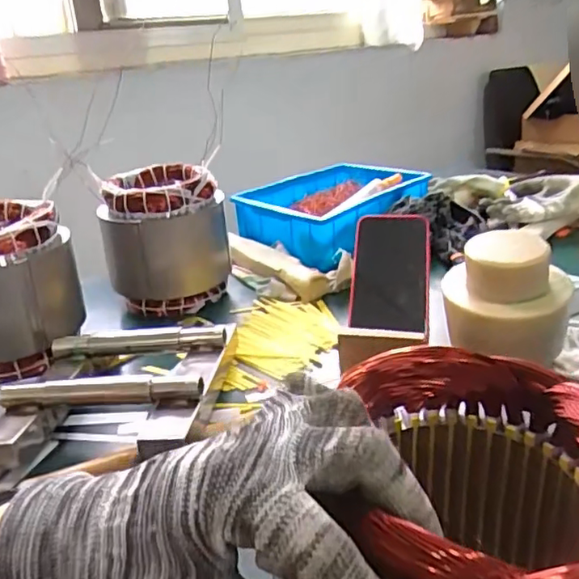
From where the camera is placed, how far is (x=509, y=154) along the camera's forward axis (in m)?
1.813

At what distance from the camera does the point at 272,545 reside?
175mm

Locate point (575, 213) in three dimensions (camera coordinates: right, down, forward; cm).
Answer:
(43.0, -11.6, 86.6)

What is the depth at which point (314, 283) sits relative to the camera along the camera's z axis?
2.380 feet

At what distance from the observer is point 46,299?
0.622m

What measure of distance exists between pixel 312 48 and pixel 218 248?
936mm

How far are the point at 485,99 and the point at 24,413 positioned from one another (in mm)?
1807

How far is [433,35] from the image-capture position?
5.940 feet

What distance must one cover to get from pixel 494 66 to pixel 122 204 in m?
1.638

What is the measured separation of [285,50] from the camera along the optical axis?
1479 millimetres

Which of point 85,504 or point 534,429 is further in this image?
point 534,429

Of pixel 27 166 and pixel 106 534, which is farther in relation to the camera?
pixel 27 166

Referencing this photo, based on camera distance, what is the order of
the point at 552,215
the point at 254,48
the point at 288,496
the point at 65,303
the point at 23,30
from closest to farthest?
the point at 288,496
the point at 65,303
the point at 552,215
the point at 23,30
the point at 254,48

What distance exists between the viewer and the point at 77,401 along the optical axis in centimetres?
49.7

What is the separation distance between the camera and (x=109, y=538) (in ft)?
0.663

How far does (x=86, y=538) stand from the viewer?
0.208 m

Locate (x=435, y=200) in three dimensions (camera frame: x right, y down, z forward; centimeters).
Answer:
(21.7, -13.2, 85.4)

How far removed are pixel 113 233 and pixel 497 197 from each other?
62.0cm

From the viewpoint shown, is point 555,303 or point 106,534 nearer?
point 106,534

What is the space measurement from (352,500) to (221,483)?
0.044 metres

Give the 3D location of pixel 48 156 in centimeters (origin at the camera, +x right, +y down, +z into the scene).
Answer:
(-41.2, -22.8, 97.7)

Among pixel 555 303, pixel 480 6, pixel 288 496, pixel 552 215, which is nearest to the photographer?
pixel 288 496

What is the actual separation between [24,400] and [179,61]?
988 millimetres
